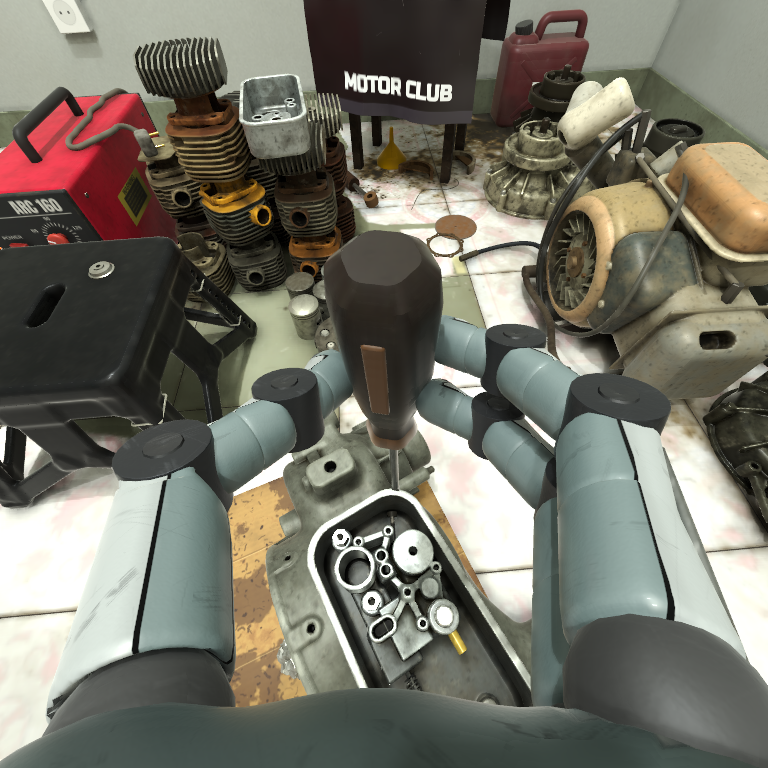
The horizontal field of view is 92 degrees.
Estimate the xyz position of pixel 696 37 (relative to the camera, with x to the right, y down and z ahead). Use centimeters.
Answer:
(90.9, -100.8, 107.7)

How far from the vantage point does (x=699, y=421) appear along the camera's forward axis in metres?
0.618

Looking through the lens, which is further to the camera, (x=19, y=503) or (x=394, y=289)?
(x=19, y=503)

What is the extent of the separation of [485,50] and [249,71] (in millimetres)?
753

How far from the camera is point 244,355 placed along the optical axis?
728mm

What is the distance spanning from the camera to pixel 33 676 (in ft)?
1.489

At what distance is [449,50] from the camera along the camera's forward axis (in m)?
0.748

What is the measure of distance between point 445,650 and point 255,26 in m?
1.554

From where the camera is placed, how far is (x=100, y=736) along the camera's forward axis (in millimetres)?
33

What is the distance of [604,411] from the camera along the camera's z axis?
0.225 feet

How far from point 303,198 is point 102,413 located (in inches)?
19.08

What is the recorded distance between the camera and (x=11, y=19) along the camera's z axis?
104.0 cm

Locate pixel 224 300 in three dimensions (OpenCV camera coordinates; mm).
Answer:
(-284, -149, 660)

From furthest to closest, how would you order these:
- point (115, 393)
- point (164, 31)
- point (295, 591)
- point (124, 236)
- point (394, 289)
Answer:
point (164, 31) → point (124, 236) → point (115, 393) → point (295, 591) → point (394, 289)

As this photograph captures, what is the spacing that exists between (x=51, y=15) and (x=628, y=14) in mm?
1672

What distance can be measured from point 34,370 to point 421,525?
17.69 inches

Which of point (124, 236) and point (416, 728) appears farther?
point (124, 236)

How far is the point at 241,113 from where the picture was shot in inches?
21.98

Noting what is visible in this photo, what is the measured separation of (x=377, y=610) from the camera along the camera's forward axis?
0.913 feet

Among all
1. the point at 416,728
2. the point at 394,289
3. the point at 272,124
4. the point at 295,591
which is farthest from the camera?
the point at 272,124

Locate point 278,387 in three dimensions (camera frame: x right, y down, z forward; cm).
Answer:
(-2.9, 0.1, 10.2)

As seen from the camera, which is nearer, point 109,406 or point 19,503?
point 109,406

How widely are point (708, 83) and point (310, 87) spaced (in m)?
1.184
